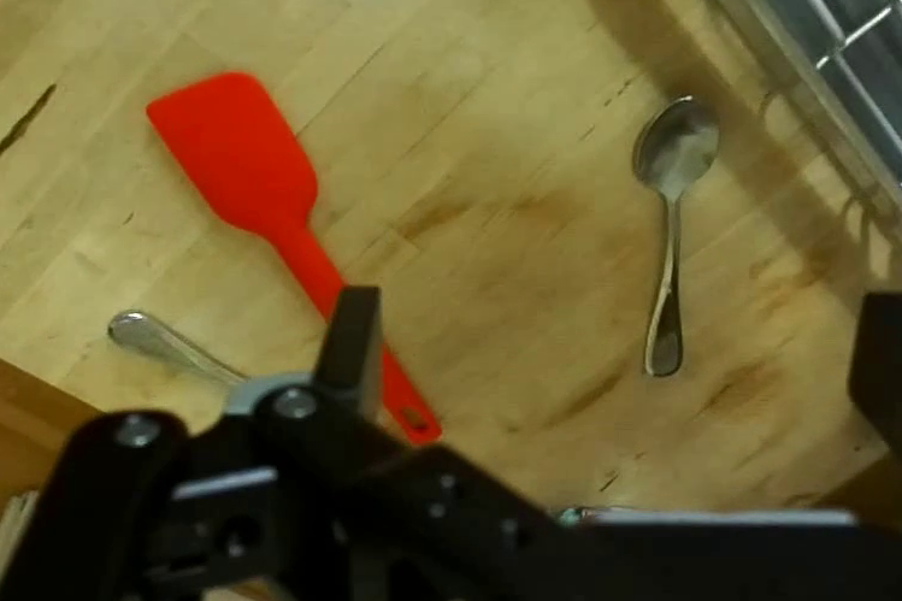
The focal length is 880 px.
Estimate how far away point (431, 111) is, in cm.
43.0
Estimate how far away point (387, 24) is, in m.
0.40
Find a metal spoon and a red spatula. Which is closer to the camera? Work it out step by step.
Metal spoon: at (143, 335), depth ≈ 48.0 cm
Red spatula: at (218, 121), depth ≈ 41.8 cm
Compare the depths: 41.8 < 48.0
Closer to the camera: red spatula
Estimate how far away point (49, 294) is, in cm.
46.6
